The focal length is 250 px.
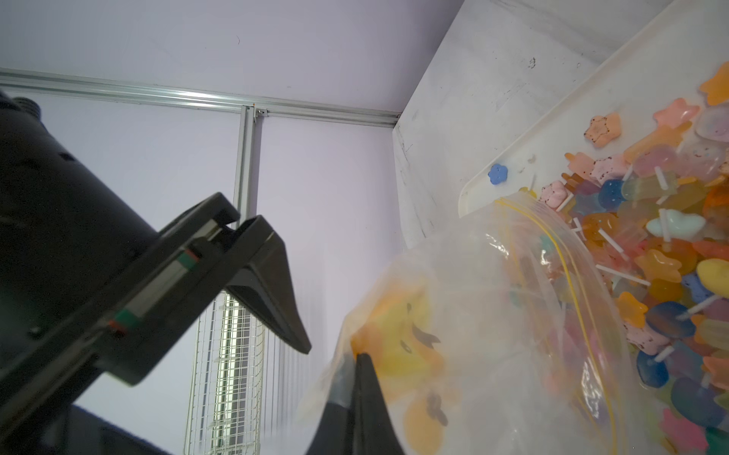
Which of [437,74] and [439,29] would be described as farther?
[439,29]

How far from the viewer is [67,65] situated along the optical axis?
55.2 cm

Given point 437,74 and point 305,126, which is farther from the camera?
point 305,126

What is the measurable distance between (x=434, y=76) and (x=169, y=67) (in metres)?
0.58

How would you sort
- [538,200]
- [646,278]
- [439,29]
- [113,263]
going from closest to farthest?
[113,263]
[646,278]
[538,200]
[439,29]

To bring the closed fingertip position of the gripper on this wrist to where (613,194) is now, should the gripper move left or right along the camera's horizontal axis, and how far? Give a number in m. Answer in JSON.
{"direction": "right", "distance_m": 0.190}

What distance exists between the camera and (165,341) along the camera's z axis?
84mm

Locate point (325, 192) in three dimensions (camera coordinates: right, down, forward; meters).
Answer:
(-0.086, -0.078, 0.662)

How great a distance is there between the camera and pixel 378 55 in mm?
572

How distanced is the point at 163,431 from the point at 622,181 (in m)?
0.71

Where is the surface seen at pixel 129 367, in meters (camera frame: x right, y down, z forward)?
(-0.069, 0.041, 0.077)

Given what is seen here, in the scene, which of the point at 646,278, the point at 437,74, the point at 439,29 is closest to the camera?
the point at 646,278

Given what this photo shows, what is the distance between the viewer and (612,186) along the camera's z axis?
0.19 meters

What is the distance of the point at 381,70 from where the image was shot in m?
0.61

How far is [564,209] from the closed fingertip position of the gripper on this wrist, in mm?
241

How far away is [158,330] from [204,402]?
0.54m

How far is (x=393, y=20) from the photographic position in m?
0.50

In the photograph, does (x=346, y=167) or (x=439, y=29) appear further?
(x=346, y=167)

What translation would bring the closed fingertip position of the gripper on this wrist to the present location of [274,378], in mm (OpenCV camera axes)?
(-173, 245, 427)

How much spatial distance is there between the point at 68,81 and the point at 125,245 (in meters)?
0.82

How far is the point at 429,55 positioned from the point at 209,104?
546 millimetres

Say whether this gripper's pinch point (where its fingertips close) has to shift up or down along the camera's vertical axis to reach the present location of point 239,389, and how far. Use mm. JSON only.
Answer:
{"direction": "down", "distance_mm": 248}

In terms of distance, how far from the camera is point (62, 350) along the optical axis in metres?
0.07

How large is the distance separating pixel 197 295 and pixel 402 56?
0.64m

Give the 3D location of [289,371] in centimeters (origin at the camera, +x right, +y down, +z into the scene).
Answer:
(-14.4, 28.8, 53.2)

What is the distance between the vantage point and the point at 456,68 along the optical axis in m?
0.42

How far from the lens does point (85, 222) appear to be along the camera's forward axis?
81mm
